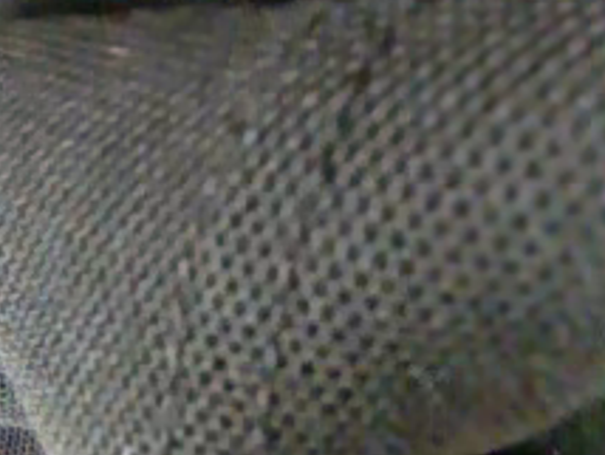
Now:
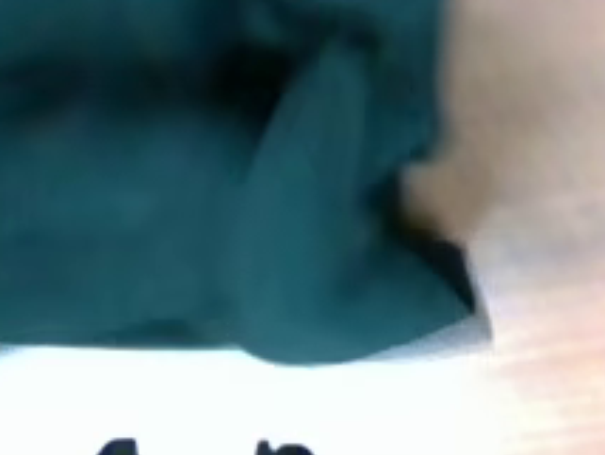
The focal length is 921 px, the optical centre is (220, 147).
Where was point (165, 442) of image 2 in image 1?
out of view
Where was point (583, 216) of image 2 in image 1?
out of view
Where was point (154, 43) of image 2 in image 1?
out of view
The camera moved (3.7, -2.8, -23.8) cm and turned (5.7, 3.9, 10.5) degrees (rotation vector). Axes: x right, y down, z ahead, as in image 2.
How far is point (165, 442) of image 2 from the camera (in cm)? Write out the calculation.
Same point in image 1: out of view, so can't triangulate
Estimated depth ≈ 34.5 cm
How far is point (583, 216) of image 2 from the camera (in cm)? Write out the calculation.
Same point in image 1: out of view, so can't triangulate
Estimated depth ≈ 26.6 cm
